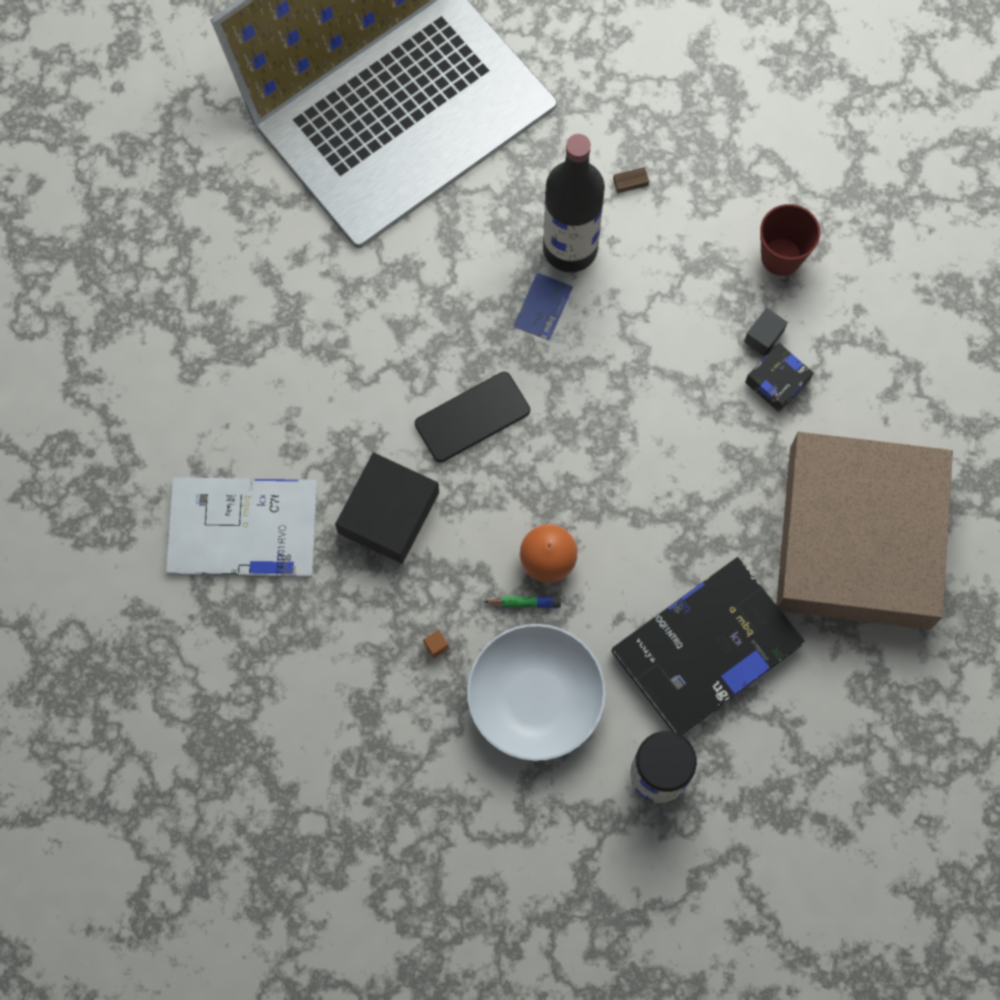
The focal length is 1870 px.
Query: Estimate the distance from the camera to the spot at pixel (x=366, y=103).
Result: 261 cm
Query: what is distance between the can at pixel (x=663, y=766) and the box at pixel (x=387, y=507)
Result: 49 cm
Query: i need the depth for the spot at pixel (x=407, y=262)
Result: 256 cm
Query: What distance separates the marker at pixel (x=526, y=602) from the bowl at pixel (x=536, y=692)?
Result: 12 cm
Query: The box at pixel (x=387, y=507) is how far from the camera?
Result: 241 cm
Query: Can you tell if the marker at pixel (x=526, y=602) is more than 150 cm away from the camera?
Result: yes
